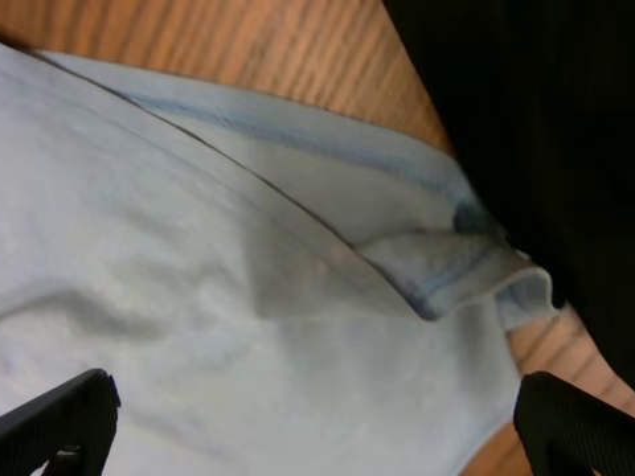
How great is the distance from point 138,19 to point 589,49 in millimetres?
138

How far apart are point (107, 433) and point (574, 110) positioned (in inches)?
5.79

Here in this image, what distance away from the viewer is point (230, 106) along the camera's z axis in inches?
5.69

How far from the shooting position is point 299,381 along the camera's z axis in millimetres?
178

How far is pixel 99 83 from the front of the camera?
151 mm

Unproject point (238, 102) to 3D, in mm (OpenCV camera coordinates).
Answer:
(-26, -45, 143)

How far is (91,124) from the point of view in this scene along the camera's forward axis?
0.510 ft

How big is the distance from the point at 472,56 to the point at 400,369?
11.3 cm

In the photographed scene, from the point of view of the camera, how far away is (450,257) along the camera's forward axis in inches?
5.59

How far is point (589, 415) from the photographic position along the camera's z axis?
0.236 ft

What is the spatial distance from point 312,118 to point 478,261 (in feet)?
0.233

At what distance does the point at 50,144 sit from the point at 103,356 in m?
0.094

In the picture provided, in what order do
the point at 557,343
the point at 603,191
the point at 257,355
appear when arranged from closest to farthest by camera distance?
the point at 603,191 → the point at 557,343 → the point at 257,355

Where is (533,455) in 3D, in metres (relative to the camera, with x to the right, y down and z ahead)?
(0.045, 0.046, 0.089)

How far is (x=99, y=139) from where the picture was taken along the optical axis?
0.514ft

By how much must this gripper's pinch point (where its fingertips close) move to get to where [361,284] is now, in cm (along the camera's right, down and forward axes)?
(1.6, -1.8, 5.4)

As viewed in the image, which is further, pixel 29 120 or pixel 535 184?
pixel 29 120

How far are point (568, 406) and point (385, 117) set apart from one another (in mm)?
94

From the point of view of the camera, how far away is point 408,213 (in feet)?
0.474

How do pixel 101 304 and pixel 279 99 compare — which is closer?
pixel 279 99

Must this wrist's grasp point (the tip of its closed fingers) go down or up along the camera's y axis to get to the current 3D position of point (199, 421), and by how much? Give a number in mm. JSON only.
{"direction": "down", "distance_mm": 49}

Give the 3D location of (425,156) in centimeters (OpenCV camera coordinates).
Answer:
(3.5, -2.6, 13.8)

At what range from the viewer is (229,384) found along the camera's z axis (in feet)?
0.606

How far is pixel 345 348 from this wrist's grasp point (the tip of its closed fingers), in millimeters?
75

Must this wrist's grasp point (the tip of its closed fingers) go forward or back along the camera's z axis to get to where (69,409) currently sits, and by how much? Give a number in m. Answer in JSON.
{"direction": "back", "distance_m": 0.018}

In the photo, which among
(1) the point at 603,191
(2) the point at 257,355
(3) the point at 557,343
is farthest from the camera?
(2) the point at 257,355

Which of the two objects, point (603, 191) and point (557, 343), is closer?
point (603, 191)
